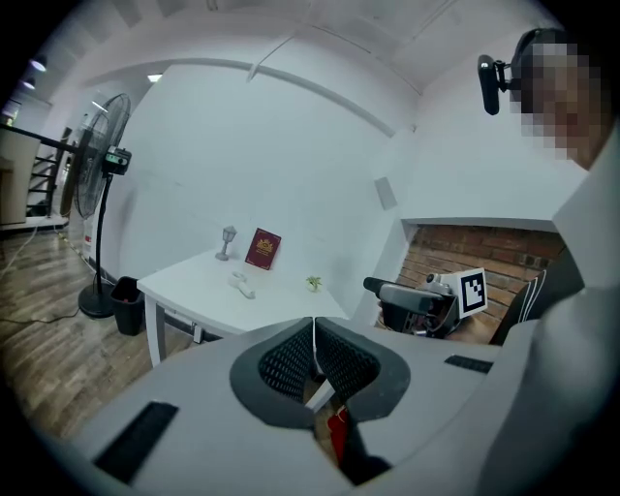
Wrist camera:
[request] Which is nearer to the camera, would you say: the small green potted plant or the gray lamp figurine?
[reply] The gray lamp figurine.
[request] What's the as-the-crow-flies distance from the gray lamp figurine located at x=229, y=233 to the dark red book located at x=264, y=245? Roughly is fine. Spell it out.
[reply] Two hundred twenty-five millimetres.
